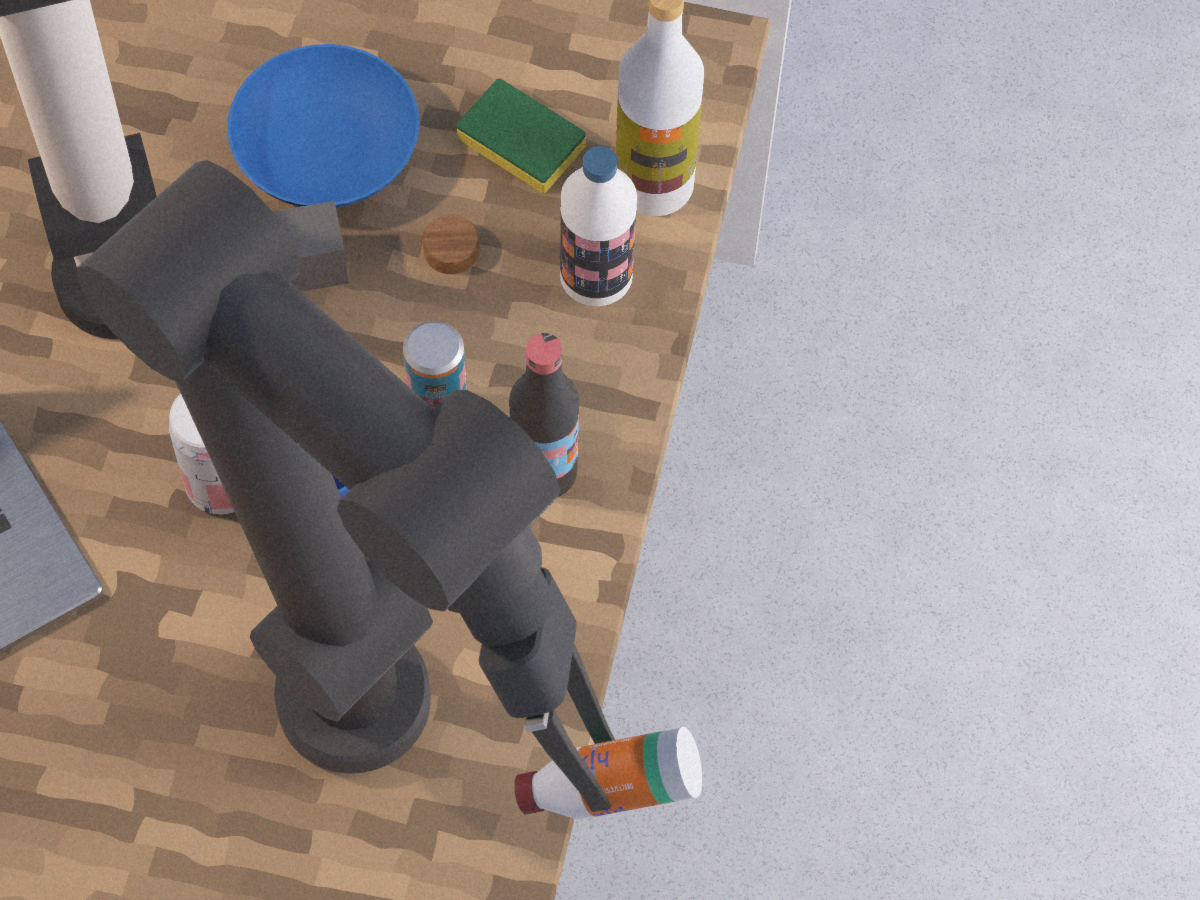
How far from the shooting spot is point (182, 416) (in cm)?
233.0

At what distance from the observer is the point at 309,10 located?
2.682 meters

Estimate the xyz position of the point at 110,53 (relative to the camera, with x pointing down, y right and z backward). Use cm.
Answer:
(-38.5, -47.5, -265.6)

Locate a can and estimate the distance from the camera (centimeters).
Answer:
(434, 361), 236.2 centimeters

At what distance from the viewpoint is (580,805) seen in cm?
196.5

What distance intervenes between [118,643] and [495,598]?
668 mm

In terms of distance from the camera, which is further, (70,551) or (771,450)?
(771,450)

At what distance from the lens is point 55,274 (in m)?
2.506

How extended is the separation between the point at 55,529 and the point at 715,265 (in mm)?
1086

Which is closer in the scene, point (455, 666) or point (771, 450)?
point (455, 666)

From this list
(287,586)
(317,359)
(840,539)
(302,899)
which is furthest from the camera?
(840,539)

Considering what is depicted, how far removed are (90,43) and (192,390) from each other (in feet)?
1.112

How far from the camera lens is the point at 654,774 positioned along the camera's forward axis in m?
1.942

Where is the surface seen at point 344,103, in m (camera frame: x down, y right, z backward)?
(-0.333, -0.246, -2.628)

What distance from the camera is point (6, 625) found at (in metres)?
2.378

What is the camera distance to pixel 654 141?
2469 mm

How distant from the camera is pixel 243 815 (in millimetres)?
2319

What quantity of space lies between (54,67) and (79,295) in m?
0.475
